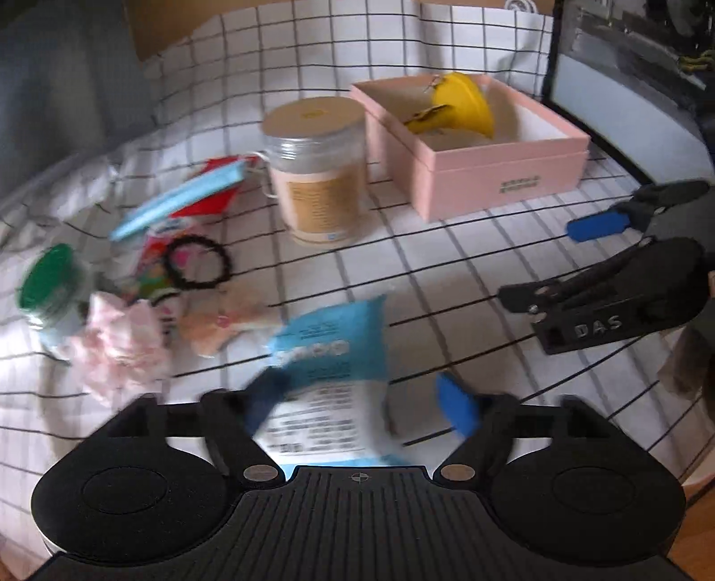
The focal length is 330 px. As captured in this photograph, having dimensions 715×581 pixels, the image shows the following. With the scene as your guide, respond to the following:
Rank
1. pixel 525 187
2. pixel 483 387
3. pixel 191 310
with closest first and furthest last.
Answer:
pixel 483 387, pixel 191 310, pixel 525 187

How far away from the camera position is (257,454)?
0.07 m

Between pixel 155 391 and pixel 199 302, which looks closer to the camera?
pixel 155 391

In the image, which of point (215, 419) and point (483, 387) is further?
point (483, 387)

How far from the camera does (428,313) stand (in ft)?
0.74

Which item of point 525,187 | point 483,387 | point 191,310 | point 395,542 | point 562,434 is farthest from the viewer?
point 525,187

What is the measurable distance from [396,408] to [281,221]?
19.0 cm

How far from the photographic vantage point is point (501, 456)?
67mm

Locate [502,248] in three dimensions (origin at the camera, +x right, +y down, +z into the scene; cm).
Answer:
(11.9, -4.2, 25.7)

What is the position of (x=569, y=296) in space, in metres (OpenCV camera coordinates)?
(0.097, -0.001, 0.132)

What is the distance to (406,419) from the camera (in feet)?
0.61

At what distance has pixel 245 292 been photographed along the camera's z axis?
245mm

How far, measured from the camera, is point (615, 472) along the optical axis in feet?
0.16

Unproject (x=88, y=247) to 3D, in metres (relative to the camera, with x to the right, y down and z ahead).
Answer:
(-0.310, -0.058, 0.281)

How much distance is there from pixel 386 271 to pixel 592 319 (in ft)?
0.53

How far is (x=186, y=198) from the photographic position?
0.876 feet

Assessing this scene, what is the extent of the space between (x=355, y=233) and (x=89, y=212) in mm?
327

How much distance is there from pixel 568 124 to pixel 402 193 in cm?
20.8

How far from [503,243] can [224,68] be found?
390mm

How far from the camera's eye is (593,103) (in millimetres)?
305

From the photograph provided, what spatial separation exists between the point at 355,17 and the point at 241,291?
376mm

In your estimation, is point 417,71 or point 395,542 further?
point 417,71

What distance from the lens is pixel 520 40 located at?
331 millimetres
